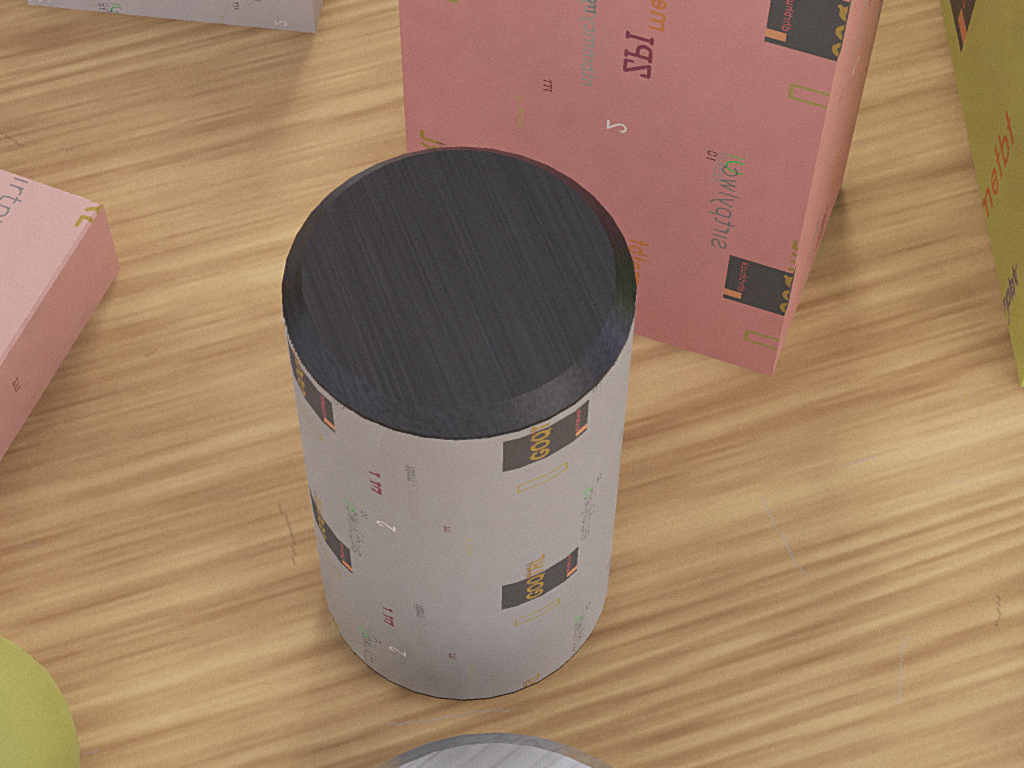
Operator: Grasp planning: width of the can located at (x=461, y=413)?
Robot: About 6.4 centimeters
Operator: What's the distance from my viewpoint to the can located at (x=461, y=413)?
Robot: About 37.2 centimeters
